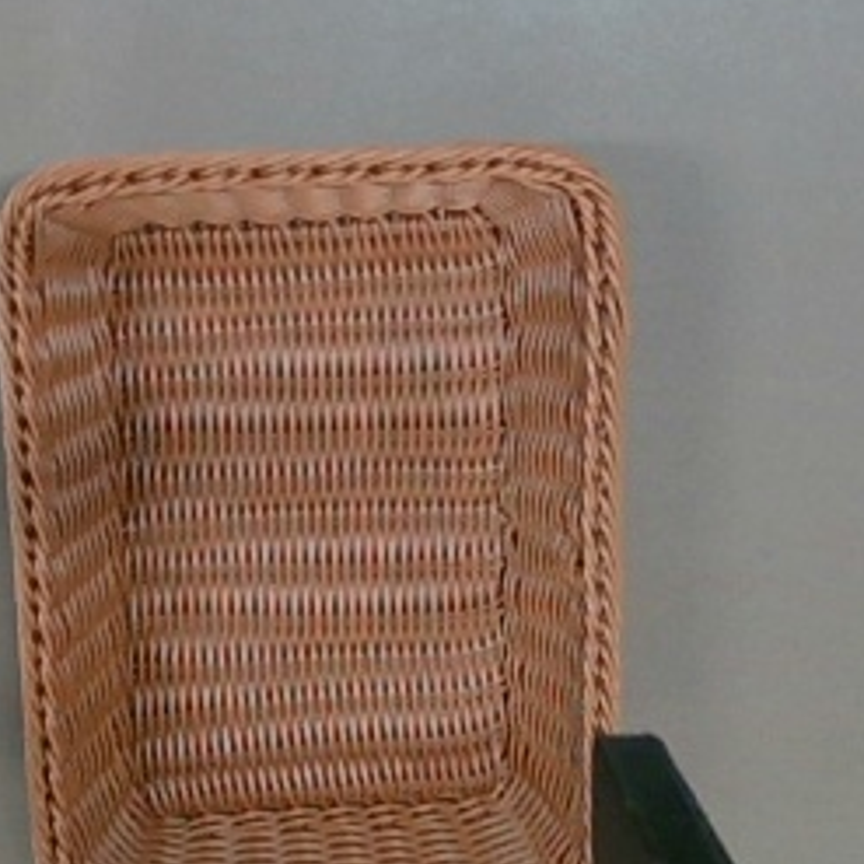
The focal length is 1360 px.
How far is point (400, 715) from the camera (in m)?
0.610
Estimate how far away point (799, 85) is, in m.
0.566
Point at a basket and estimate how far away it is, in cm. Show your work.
Position in the image: (313, 386)
Edge pixels: (17, 557), (615, 545)
Size in pixels = sqrt((615 - 17)**2 + (557 - 545)**2) = 598 px
True size ~ 24.0 cm
Distance = focal length * true size / size in pixels = 1360 * 24.0 / 598 = 54.6 cm
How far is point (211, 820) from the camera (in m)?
0.617
